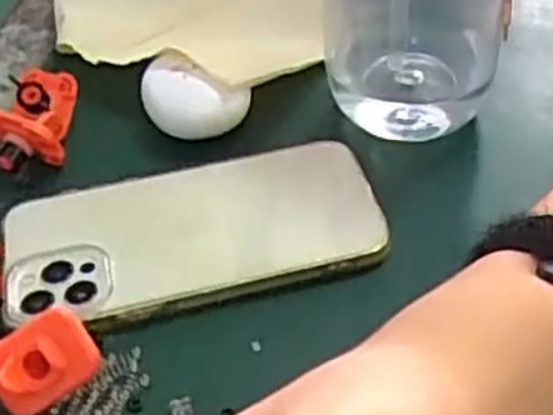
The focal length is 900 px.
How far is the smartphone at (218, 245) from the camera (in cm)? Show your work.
Edge pixels: (4, 279), (378, 202)
Actual size across the line of sight ≈ 15.2 cm
Size in the image = sqrt((378 - 4)^2 + (279 - 202)^2) = 382 px
Depth = focal length * actual size / size in the image = 900 * 15.2 / 382 = 35.8 cm
